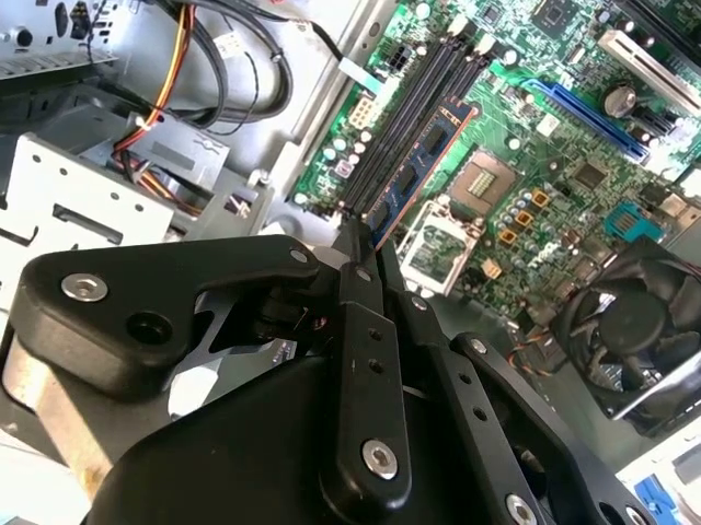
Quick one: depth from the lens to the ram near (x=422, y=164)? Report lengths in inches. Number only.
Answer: 5.9
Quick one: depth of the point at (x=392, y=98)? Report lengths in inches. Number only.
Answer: 11.4
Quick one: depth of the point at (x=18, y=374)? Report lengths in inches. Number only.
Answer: 2.7
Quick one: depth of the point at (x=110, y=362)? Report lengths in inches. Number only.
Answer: 2.5
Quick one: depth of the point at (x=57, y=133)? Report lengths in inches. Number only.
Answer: 9.1
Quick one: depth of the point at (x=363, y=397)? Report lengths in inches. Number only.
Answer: 2.8
